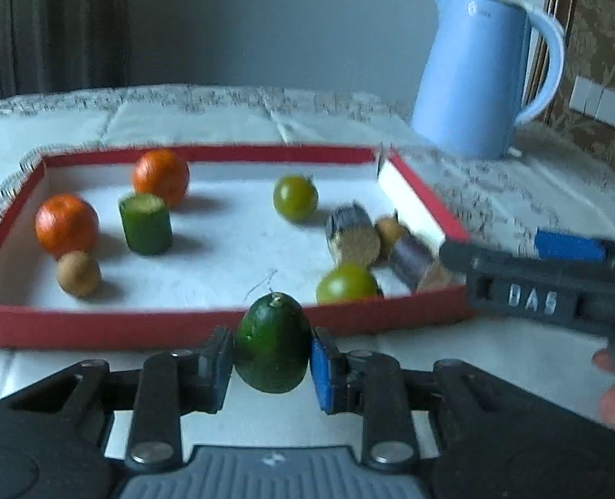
Question: Seen from the camera, which is farther off, the dark green fruit at pixel [272, 342] or the small brown fruit at pixel [78, 273]?
[A] the small brown fruit
[B] the dark green fruit
Answer: A

Question: I need to know: is the red tray at pixel [153, 323] nearer the camera than the spot at pixel [387, 337] is?
[A] Yes
[B] No
Answer: A

Question: In terms of distance from the camera, does the spot at pixel [176, 115] exceed the spot at pixel [606, 138]?
[A] No
[B] Yes
Answer: A

Question: From the camera's viewpoint, is the spot at pixel [356, 377] closer in than the spot at pixel [579, 155]?
[A] No
[B] Yes
Answer: B

Question: Please determine how far apart the dark green fruit at pixel [272, 342] and the small brown fruit at pixel [78, 273] are.
[A] 139mm
[B] 210mm
[C] 92mm
[D] 61mm
Answer: A

